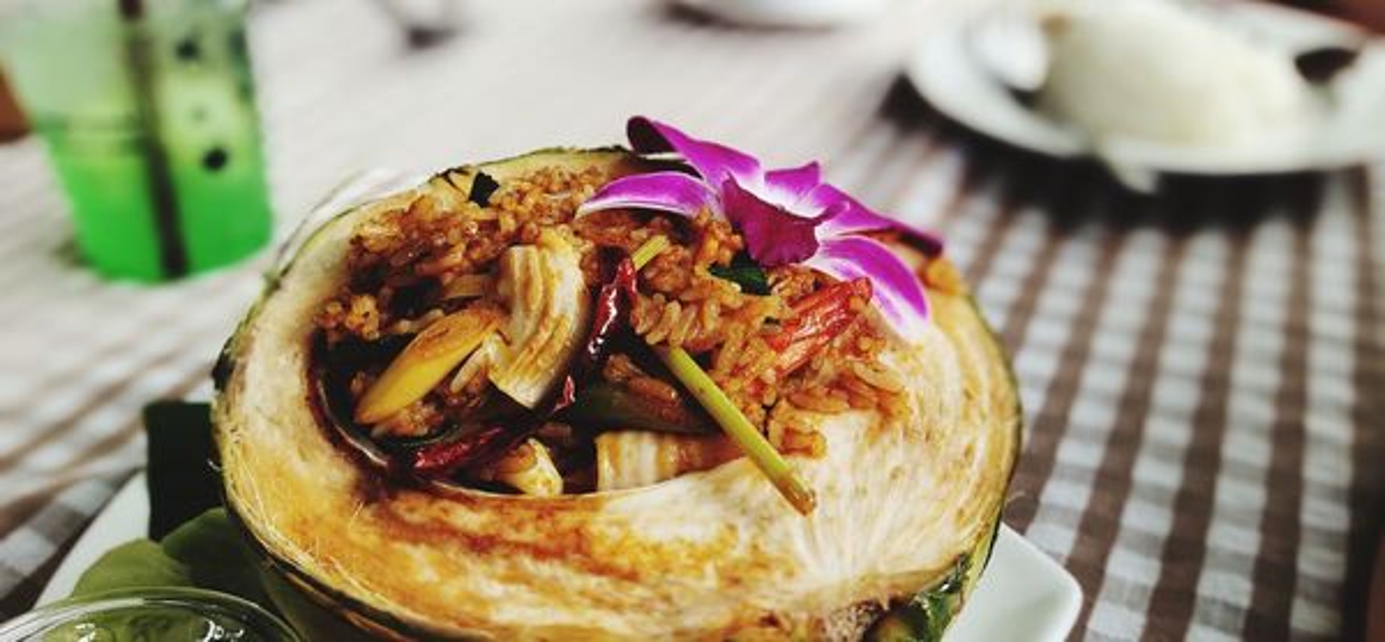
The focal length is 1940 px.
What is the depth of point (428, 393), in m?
0.309
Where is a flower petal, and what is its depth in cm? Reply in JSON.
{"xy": [654, 195], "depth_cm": 33.1}
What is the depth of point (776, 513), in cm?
30.7
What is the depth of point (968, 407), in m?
0.337
